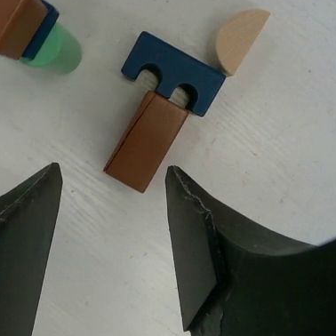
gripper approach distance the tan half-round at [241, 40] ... 9.7cm
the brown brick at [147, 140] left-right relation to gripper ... right
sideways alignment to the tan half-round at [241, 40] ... right 7.5cm
